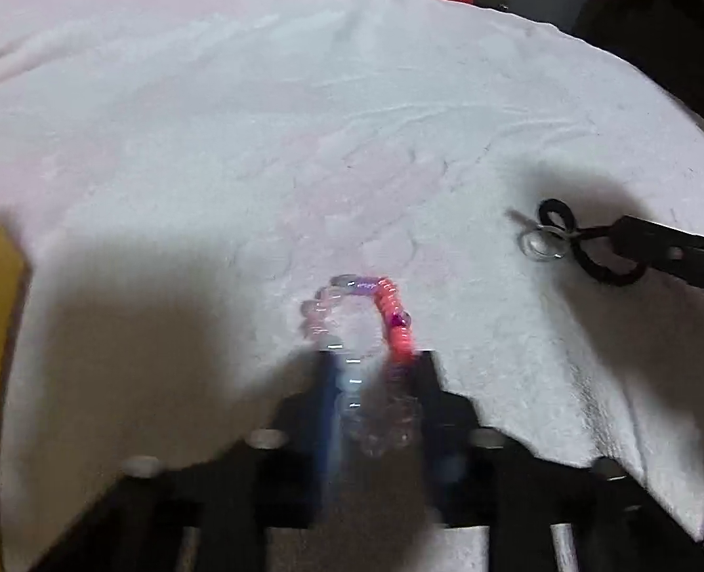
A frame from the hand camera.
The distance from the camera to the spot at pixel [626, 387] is 13.1 cm.
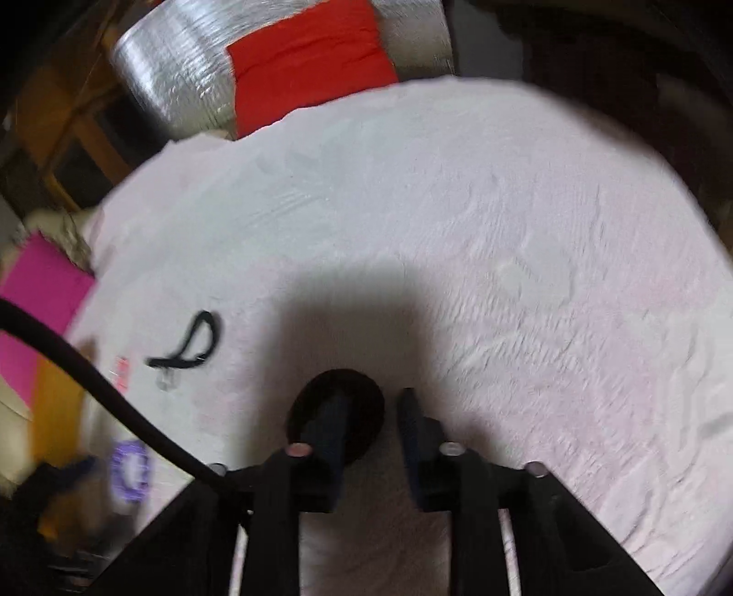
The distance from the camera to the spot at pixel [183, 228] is 27.6 cm.
